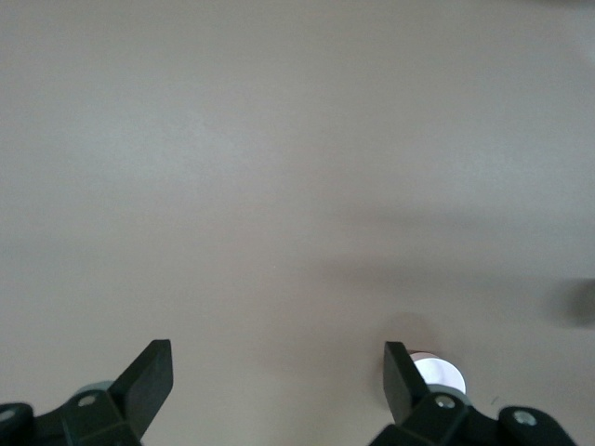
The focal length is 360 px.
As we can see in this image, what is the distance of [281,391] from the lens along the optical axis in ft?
2.05

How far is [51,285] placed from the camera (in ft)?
1.97

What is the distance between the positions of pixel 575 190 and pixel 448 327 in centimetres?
30.6

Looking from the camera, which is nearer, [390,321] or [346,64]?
[346,64]

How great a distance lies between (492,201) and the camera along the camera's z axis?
0.59 meters

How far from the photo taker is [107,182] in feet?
1.90

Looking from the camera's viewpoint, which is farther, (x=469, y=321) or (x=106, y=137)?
(x=469, y=321)

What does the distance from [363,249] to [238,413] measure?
36.3 centimetres

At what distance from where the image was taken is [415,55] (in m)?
0.56

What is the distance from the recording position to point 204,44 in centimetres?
55.5

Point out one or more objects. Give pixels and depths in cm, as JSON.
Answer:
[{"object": "pink bowl", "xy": [439, 373], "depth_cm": 57.7}]

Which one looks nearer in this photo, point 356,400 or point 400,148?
point 400,148

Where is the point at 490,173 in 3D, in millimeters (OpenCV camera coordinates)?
(308, -87, 582)

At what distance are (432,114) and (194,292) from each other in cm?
48.4

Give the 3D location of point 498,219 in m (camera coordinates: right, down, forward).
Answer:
(0.327, -0.012, 0.591)

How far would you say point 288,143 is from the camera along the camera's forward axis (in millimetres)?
575

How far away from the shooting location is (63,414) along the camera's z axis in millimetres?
99

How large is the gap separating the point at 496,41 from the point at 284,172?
15.36 inches
